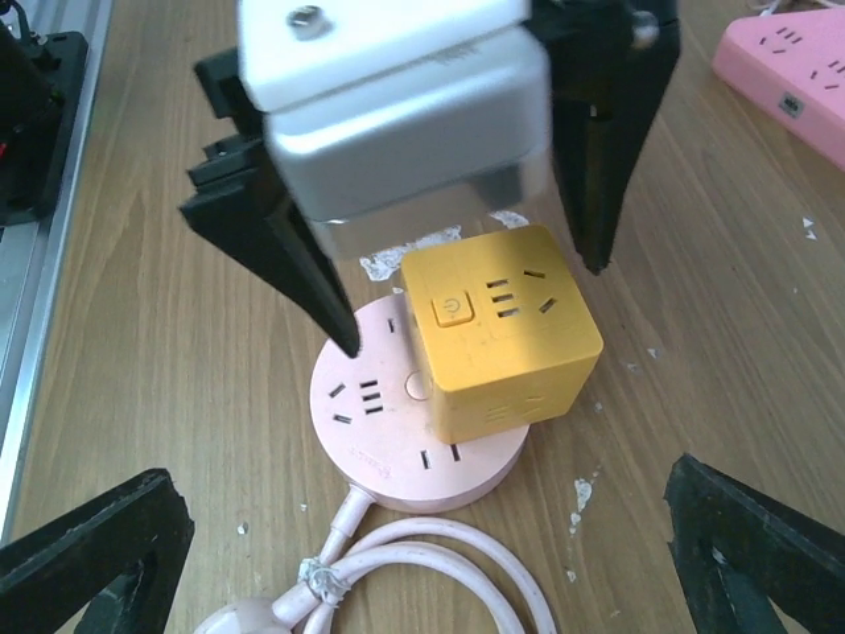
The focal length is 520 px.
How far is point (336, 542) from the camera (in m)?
0.215
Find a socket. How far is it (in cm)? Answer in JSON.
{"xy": [782, 60], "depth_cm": 33.0}
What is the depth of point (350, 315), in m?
0.183
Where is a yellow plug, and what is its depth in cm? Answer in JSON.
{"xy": [508, 344], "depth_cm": 17.3}
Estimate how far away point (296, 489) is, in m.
0.238
